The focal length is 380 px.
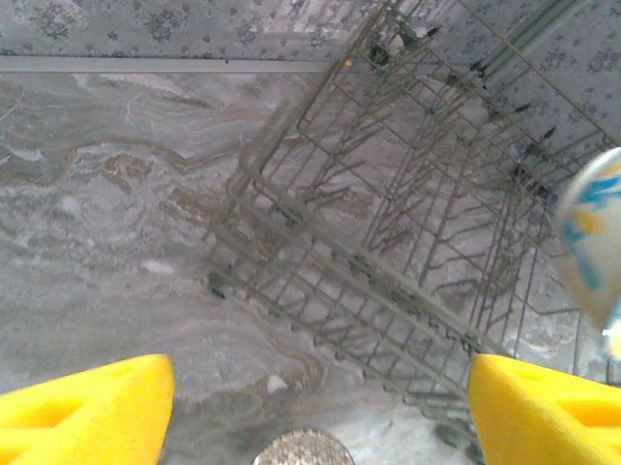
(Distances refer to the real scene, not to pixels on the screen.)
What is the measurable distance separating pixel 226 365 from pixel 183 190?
20.6 cm

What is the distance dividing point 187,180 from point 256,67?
0.23m

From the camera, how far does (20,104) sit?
409 mm

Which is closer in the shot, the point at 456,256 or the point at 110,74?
the point at 110,74

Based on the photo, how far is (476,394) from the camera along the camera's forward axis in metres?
0.09

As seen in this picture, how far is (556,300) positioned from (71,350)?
695mm

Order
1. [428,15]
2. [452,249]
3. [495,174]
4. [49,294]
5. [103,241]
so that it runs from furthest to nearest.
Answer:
[495,174]
[428,15]
[452,249]
[103,241]
[49,294]

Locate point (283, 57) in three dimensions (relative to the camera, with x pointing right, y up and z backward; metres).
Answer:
(-0.049, 0.276, -0.595)

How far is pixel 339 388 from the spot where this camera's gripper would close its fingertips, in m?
0.38

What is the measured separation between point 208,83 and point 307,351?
372 mm

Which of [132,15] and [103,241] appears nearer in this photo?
[103,241]

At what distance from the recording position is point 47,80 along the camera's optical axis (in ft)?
1.41

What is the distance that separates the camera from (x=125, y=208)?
1.362 feet

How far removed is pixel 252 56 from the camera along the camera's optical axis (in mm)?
570

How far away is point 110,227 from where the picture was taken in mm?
403

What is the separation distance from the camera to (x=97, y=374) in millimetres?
79

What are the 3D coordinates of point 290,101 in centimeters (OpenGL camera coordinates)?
(-3.6, 19.3, -55.6)

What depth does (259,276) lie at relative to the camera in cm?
44.9

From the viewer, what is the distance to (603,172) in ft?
0.54

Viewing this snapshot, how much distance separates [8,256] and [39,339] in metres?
0.09

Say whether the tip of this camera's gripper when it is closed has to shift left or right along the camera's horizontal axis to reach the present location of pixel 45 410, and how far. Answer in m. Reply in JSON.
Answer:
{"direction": "left", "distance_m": 0.052}

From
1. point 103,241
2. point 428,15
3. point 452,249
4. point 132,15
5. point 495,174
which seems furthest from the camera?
point 495,174

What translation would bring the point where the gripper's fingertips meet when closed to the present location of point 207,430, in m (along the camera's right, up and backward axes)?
(-0.108, -0.161, -0.281)

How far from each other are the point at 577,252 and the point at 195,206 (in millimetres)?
384

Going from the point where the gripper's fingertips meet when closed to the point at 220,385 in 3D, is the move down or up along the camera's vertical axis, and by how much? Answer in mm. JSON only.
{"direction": "down", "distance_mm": 123}

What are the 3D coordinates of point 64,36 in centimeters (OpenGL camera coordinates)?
(-29.2, 23.0, -43.9)

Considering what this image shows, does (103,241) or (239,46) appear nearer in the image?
(103,241)
